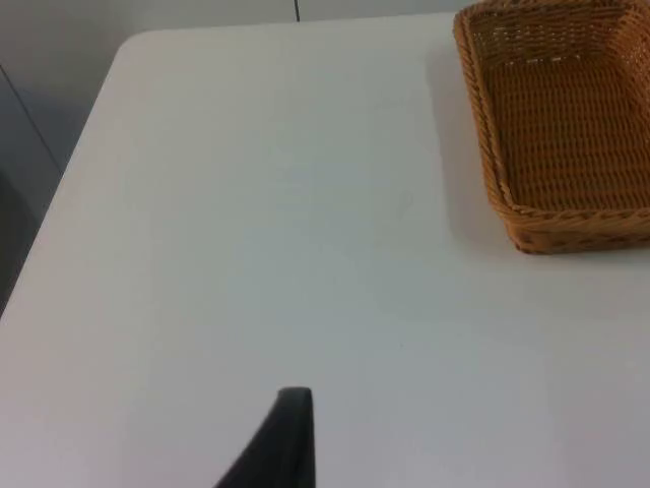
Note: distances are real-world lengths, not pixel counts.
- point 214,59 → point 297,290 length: 368 mm.
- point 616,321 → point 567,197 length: 126 mm.
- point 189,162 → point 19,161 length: 488 mm.
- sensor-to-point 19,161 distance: 972 mm.
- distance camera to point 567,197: 542 mm.
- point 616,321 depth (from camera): 464 mm.
